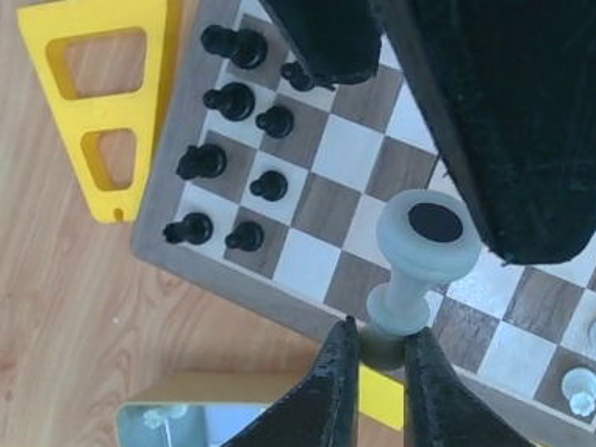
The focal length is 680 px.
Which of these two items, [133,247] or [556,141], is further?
[133,247]

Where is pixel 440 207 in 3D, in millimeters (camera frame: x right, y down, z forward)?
(25, -3, 119)

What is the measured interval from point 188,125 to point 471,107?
318mm

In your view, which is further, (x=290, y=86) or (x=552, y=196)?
(x=290, y=86)

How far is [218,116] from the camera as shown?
0.361m

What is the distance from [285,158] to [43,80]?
6.19 inches

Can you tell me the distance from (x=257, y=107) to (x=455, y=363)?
0.538 ft

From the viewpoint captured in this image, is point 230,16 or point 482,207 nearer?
point 482,207

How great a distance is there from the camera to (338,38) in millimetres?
126

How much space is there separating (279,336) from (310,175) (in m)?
0.102

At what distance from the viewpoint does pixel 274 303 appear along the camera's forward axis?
0.362 metres

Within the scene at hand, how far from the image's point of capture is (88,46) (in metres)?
0.414

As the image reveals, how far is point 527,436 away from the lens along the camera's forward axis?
0.320 m

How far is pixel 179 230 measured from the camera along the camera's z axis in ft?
1.162

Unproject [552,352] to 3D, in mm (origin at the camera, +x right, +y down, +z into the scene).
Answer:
(123, 62, 311)

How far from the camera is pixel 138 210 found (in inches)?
15.21

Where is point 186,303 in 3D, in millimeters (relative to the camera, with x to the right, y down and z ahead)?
(-64, 48, 411)

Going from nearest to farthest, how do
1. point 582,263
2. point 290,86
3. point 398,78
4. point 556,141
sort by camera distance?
point 556,141, point 582,263, point 398,78, point 290,86

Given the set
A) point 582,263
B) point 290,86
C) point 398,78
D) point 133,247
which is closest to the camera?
point 582,263

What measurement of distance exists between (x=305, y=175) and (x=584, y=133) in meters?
0.281

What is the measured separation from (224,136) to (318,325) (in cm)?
11.0

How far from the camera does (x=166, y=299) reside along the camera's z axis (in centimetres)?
41.5

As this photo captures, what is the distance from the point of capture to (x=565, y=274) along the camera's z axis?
1.002ft
